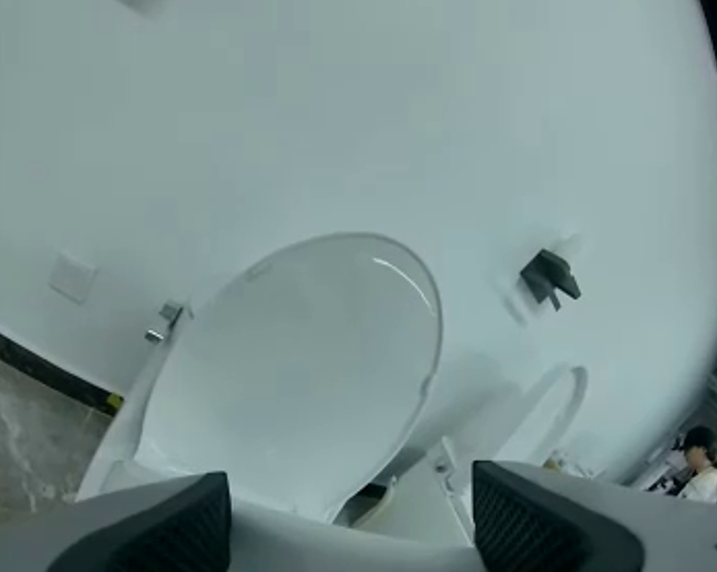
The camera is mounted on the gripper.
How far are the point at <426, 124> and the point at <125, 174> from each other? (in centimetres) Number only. 58.0
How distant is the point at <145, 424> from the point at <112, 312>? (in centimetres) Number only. 39.4
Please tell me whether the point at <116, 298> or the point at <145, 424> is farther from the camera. point at <116, 298>
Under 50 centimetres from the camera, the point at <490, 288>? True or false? False
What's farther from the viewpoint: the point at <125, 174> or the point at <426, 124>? point at <426, 124>
